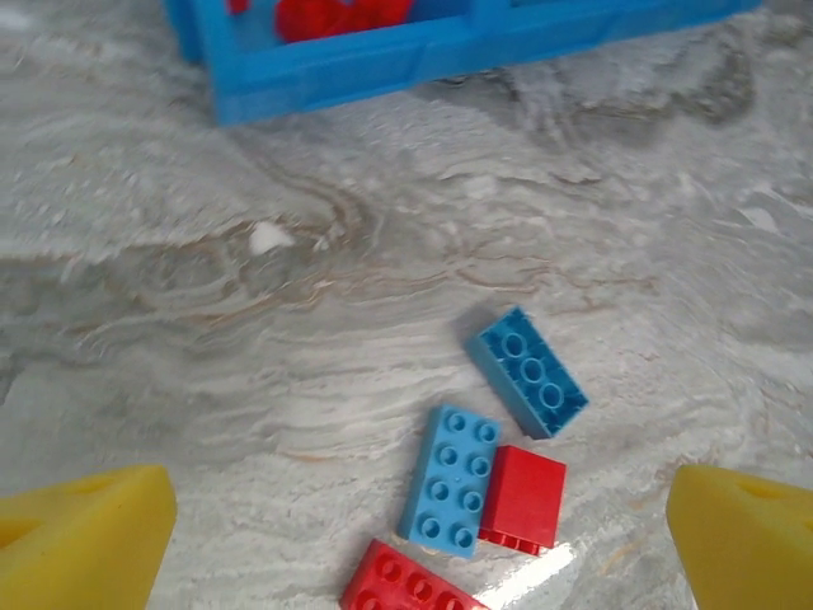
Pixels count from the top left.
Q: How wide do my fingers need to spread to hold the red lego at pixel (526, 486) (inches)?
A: 1.3
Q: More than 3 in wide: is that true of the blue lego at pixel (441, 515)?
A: no
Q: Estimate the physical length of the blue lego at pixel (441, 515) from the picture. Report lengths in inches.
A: 2.5
